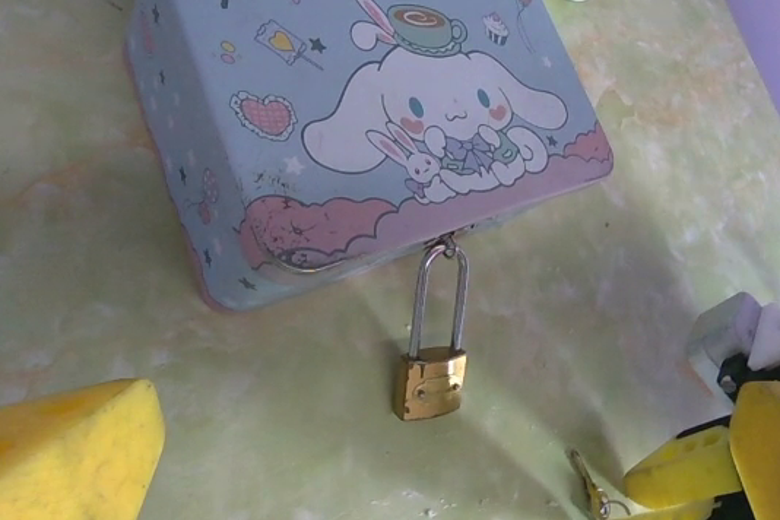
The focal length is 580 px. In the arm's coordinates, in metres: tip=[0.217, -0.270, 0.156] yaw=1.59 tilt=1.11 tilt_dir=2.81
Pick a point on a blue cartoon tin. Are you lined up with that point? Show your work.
Blue cartoon tin: pixel (358, 85)
Going straight down, the gripper lands at: (214, 437)
Gap right in the image ≈ 0.007 m
Gap up in the image ≈ 0.107 m
Image right, in the arm's axes = (cos(yaw), sin(yaw)) = (cos(1.59), sin(1.59)) = (-0.019, 1.000)
Image up, in the arm's axes = (-sin(yaw), cos(yaw)) = (-1.000, -0.019)
Move = gap right × image right + gap up × image up = 0.007 × (-0.019, 1.000) + 0.107 × (-1.000, -0.019) = (-0.107, 0.005) m
Goal = tip + move = (0.217, -0.270) + (-0.107, 0.005) = (0.110, -0.265) m
Distance to move = √((-0.107)² + 0.005²) = 0.107 m
Lined up (within 0.02 m)? 0.107 ≥ 0.02, so no
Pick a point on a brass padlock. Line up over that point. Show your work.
Brass padlock: pixel (430, 377)
Going straight down, the gripper lands at: (214, 437)
Gap right in the image ≈ 0.076 m
Gap up in the image ≈ 0.027 m
Image right, in the arm's axes = (cos(yaw), sin(yaw)) = (cos(1.59), sin(1.59)) = (-0.019, 1.000)
Image up, in the arm's axes = (-sin(yaw), cos(yaw)) = (-1.000, -0.019)
Move = gap right × image right + gap up × image up = 0.076 × (-0.019, 1.000) + 0.027 × (-1.000, -0.019) = (-0.028, 0.075) m
Goal = tip + move = (0.217, -0.270) + (-0.028, 0.075) = (0.189, -0.195) m
Distance to move = √((-0.028)² + 0.075²) = 0.080 m
Already lined up (within 0.02 m)? 0.080 ≥ 0.02, so no
